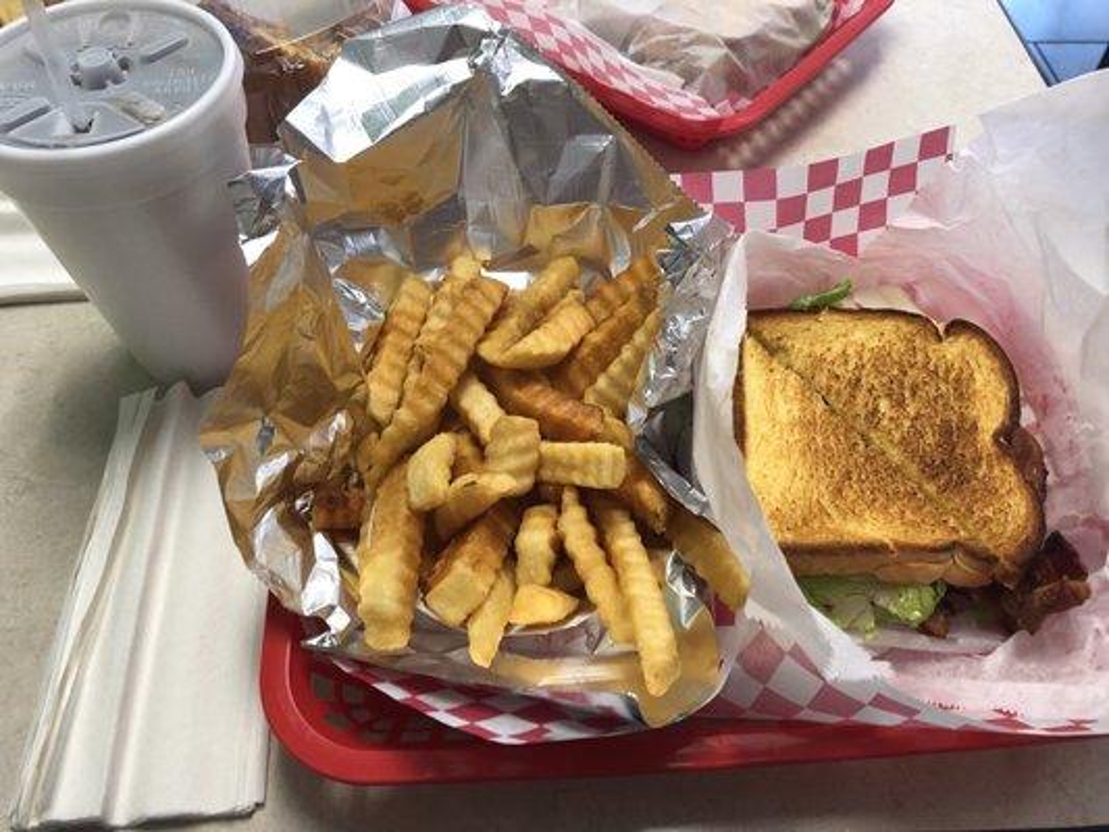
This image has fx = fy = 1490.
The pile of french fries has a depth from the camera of 46.7 centimeters.
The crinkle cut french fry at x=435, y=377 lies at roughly 48.6 centimeters from the camera.
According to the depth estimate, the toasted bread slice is 52.9 centimeters from the camera.
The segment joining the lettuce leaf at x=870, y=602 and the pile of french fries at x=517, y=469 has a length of 13.6 centimeters.
